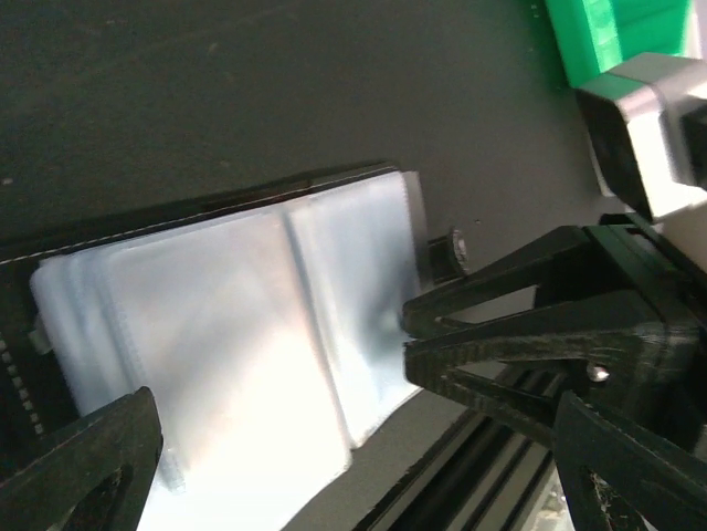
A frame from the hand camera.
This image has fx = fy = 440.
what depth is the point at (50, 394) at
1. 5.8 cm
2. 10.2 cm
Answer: 2
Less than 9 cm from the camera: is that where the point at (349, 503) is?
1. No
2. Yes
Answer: 1
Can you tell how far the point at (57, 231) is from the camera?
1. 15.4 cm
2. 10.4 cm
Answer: 2
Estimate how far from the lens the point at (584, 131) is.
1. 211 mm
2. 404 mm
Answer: 2
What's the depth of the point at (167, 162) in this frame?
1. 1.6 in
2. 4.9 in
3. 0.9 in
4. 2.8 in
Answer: 2
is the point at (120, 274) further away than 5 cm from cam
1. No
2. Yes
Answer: 2
